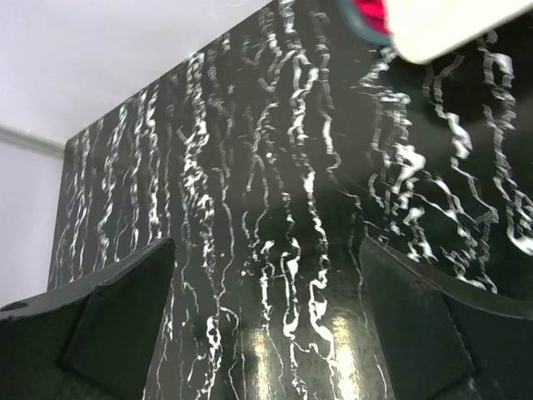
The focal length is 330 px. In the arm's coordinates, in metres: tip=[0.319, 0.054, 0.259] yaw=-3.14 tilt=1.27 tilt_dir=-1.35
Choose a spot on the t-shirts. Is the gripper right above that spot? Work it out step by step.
T-shirts: pixel (416, 25)
Where the gripper would land: (401, 284)
Offset right in the image ≈ 0.069 m
Offset up in the image ≈ 0.214 m
Image right, in the arm's axes = (cos(yaw), sin(yaw)) = (cos(-3.14), sin(-3.14)) = (-1.000, -0.002)
Image up, in the arm's axes = (-sin(yaw), cos(yaw)) = (0.002, -1.000)
Move = offset right · image right + offset up · image up = 0.069 · (-1.000, -0.002) + 0.214 · (0.002, -1.000) = (-0.069, -0.214) m
Goal = tip + move = (0.319, 0.054) + (-0.069, -0.214) = (0.250, -0.160) m
Distance to move = √((-0.069)² + (-0.214)²) = 0.225 m
Lined up (within 0.02 m)? 0.225 ≥ 0.02, so no
